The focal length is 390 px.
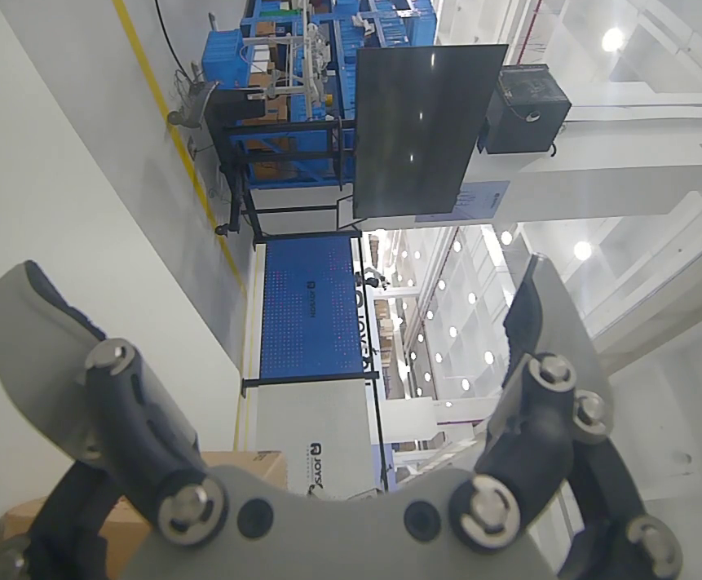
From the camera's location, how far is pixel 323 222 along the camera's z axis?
3772mm

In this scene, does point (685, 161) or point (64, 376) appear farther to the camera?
point (685, 161)

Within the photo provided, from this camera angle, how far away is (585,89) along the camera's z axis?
3620 mm

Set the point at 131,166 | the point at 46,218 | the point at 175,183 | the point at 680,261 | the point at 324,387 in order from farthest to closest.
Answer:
the point at 680,261, the point at 324,387, the point at 175,183, the point at 131,166, the point at 46,218

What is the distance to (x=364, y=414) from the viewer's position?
324.0cm

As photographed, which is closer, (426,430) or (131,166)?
(131,166)

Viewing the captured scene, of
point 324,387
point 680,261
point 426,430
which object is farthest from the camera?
point 426,430

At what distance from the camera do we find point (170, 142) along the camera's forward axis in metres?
2.006

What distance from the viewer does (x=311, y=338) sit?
138.16 inches

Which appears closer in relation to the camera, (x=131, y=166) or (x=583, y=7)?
(x=131, y=166)

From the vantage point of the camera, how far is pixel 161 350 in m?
0.527

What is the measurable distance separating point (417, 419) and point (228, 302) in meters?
3.380

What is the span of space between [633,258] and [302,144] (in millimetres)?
4021

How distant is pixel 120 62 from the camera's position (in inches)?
58.89

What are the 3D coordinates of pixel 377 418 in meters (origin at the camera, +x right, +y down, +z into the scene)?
(0.207, 1.014, 3.243)

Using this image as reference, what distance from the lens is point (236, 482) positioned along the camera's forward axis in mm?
64

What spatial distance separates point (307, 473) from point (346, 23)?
399.2 cm

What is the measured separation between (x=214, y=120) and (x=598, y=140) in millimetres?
3394

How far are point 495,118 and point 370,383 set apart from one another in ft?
7.963

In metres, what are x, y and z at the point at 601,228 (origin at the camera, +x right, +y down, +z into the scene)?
(3.045, -0.734, 4.683)

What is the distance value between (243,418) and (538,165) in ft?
10.828

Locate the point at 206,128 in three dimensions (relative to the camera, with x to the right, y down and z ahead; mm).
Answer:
(-987, -1095, 2526)

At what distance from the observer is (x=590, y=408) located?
0.262ft
